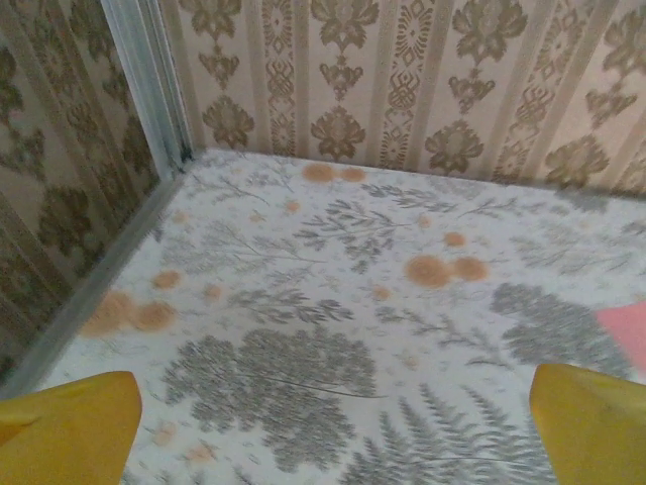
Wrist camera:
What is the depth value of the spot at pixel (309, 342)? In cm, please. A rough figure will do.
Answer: 31 centimetres.
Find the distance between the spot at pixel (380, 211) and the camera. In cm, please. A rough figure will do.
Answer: I'd estimate 42 centimetres.
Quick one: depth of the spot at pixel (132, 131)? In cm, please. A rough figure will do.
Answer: The spot at pixel (132, 131) sits about 46 centimetres away.
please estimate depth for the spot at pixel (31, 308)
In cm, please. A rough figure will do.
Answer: 35 centimetres.
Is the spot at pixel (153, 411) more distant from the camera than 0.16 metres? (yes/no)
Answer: Yes
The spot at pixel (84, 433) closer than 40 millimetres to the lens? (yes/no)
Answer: No
